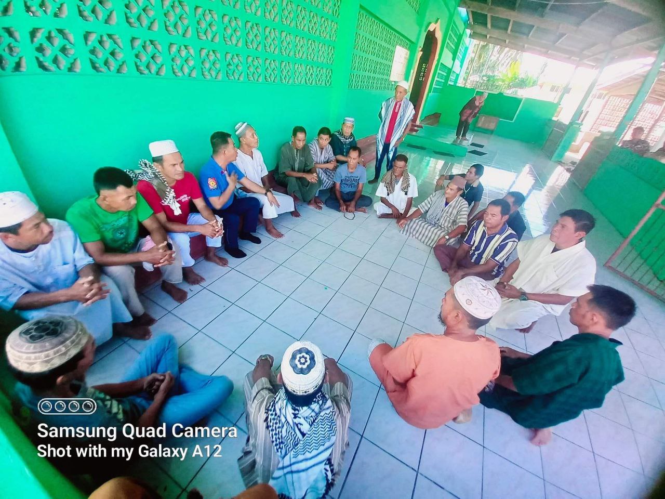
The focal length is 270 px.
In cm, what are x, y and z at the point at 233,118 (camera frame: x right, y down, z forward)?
(-110, -146, 301)

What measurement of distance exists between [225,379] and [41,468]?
0.83 metres

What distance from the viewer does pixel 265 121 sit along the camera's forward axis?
3.48 metres

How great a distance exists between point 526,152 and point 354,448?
13.4m

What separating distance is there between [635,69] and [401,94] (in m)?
13.1

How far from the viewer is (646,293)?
349cm

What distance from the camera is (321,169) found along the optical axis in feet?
13.6

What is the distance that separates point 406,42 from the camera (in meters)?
6.81

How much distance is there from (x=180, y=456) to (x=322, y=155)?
3.72 metres

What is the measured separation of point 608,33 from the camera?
24.5ft

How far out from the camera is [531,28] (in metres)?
10.3

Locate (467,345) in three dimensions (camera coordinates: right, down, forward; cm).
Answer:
(61, 43, 122)

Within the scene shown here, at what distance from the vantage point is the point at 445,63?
1177 centimetres

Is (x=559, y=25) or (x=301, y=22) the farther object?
(x=559, y=25)

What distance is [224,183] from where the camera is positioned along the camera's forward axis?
8.91ft

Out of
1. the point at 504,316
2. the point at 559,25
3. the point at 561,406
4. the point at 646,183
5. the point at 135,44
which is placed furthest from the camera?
the point at 559,25

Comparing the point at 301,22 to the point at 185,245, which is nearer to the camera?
the point at 185,245

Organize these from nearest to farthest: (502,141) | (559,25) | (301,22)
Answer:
(301,22) < (559,25) < (502,141)

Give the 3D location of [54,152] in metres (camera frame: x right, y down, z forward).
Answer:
(-1.82, -0.63, 1.77)

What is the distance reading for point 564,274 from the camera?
7.07 ft

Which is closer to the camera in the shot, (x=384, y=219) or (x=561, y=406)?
(x=561, y=406)

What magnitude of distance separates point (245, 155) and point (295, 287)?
167cm

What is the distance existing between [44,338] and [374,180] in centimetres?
515
